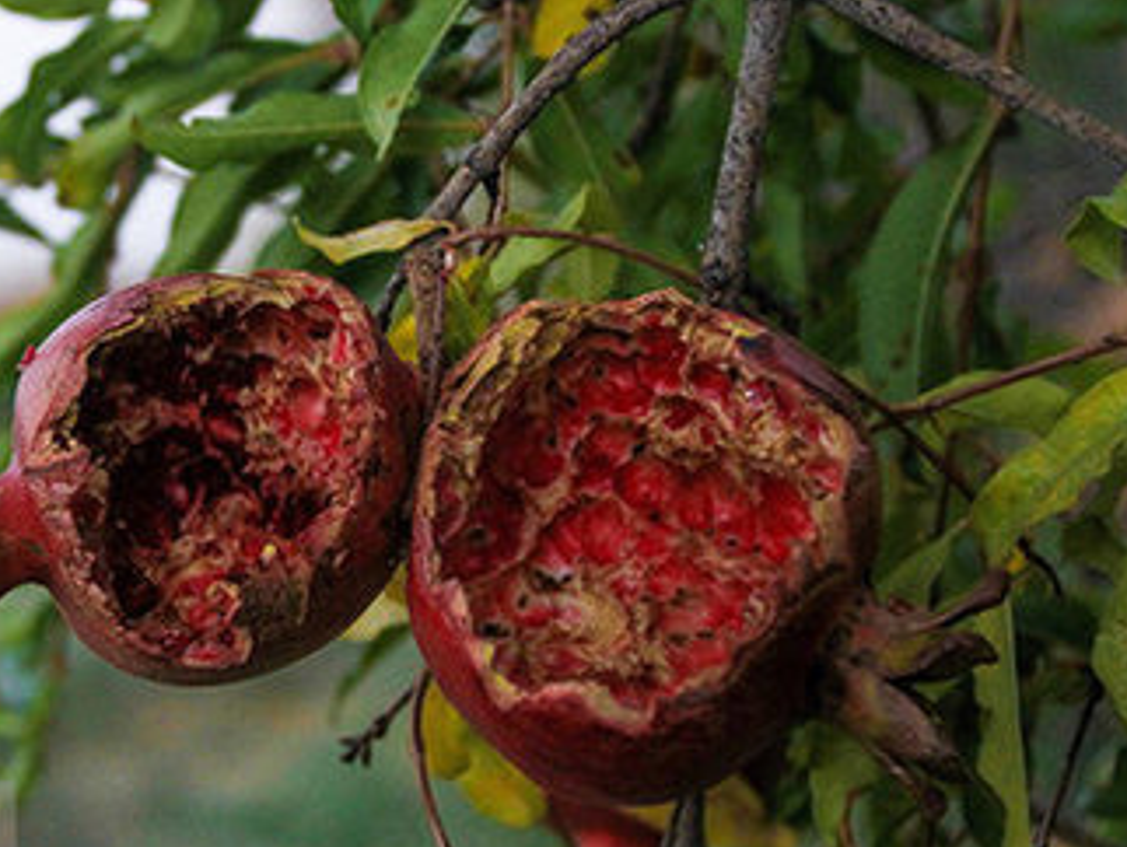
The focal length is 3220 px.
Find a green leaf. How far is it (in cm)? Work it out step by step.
Location: (288, 131)
Endpoints: (141, 138), (470, 120)
Size in the image = √((470 − 141)² + (138 − 120)²) = 329 px
Actual size ≈ 6.8 cm
Depth = focal length × actual size / size in the image = 3220 × 6.8 / 329 = 66.6 cm
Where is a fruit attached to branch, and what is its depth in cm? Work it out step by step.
Location: (656, 551)
Endpoints: (460, 369), (950, 768)
Size in the image = √((950 − 460)² + (768 − 369)²) = 632 px
Actual size ≈ 10.4 cm
Depth = focal length × actual size / size in the image = 3220 × 10.4 / 632 = 53.0 cm
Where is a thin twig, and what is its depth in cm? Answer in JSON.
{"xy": [1069, 117], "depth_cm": 53.4}
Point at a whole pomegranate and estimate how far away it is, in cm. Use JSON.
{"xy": [194, 477], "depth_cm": 56.7}
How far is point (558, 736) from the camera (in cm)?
51.4
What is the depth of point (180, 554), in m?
0.555
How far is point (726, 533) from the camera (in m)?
0.544
